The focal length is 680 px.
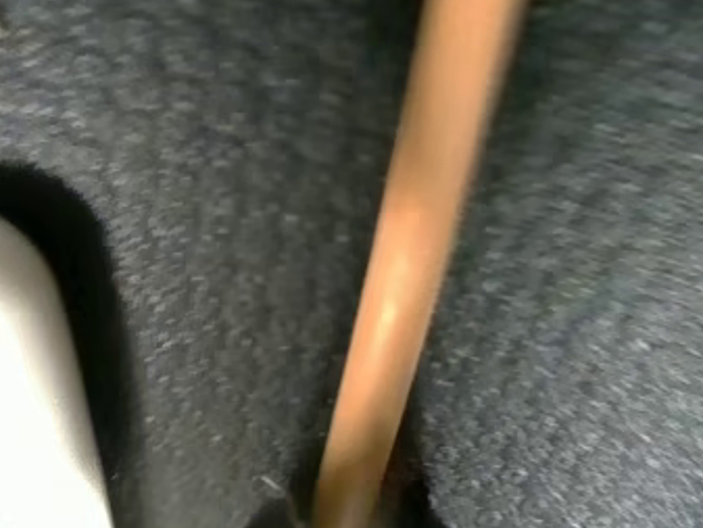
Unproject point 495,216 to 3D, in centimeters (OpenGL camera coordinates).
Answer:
(1.4, 0.5, -6.8)

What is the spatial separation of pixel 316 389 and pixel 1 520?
0.050 meters

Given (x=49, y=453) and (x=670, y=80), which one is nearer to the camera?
(x=670, y=80)

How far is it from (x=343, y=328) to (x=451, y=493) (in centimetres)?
3.0

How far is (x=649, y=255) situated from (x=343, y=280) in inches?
1.26

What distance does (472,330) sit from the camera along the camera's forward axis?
0.250 feet

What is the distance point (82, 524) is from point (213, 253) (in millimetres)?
47

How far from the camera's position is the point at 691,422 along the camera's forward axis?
0.080m

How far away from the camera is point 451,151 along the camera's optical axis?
2.41 inches

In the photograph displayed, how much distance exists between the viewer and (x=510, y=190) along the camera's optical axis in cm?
6.6

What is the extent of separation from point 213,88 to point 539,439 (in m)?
0.056

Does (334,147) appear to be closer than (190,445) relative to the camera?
Yes

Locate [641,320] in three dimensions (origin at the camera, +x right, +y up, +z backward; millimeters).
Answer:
(31, -6, -73)

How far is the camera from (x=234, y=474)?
9.2cm

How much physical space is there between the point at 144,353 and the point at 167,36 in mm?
37

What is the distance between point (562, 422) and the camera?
8.2cm

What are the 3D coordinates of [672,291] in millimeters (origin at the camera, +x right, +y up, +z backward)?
(34, -3, -71)

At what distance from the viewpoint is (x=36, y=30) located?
0.211 ft

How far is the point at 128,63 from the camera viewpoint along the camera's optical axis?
65 millimetres

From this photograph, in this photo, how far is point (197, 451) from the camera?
90 millimetres
